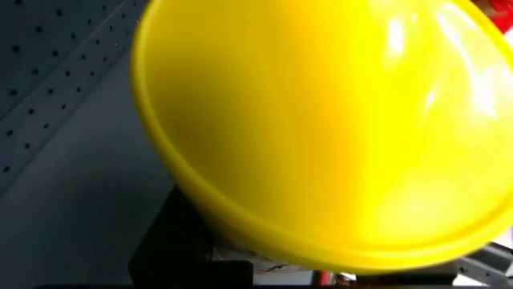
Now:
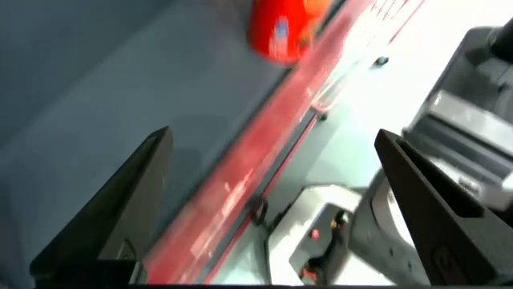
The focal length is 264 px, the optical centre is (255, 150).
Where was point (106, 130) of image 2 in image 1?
out of view
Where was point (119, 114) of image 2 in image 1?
out of view
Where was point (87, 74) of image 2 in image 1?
out of view
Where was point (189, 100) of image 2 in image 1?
out of view
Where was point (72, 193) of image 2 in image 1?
out of view
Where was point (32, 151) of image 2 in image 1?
out of view
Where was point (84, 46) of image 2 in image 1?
out of view
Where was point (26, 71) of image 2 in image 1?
out of view
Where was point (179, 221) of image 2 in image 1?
out of view
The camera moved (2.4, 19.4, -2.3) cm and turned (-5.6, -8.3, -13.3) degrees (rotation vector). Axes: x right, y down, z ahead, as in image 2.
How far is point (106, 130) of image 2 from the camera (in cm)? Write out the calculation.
Match in image 1: out of view, so can't triangulate
Estimated depth ~ 22.3 cm
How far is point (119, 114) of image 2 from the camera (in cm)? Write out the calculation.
Match in image 1: out of view, so can't triangulate
Estimated depth ~ 23.0 cm
